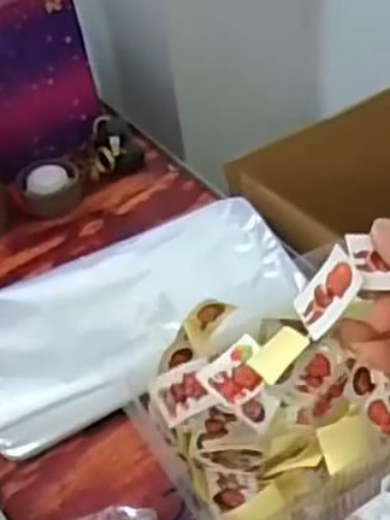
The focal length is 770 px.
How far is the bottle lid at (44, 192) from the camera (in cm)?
71.9
